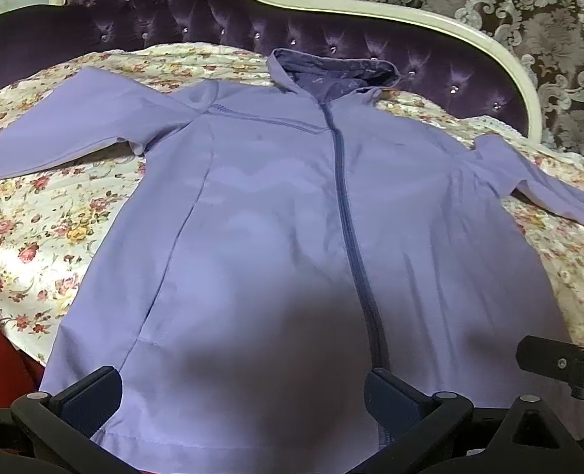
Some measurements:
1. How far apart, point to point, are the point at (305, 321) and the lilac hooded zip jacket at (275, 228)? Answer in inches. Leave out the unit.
4
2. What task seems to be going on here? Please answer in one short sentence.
The gripper seems to be about to fold a garment laid out on a bed.
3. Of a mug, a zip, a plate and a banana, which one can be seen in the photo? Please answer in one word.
Zip
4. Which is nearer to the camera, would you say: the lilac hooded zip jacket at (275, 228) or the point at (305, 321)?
point at (305, 321)
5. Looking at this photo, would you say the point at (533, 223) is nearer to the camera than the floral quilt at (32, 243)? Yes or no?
no
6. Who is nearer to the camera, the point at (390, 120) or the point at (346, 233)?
point at (346, 233)
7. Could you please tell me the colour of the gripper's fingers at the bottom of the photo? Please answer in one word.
Black
